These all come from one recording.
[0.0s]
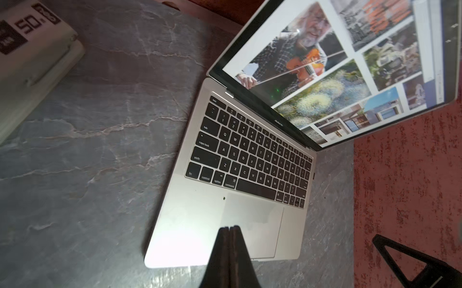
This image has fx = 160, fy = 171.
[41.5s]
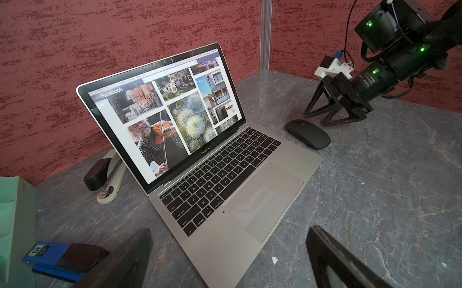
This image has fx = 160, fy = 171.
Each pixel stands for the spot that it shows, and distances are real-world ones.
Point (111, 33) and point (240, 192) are 0.460 metres apart.
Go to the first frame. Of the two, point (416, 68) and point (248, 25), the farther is point (416, 68).
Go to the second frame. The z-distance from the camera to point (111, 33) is 0.389 metres.
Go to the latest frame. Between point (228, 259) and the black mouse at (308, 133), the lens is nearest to point (228, 259).
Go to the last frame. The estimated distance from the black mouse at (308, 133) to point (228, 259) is 0.310 metres.
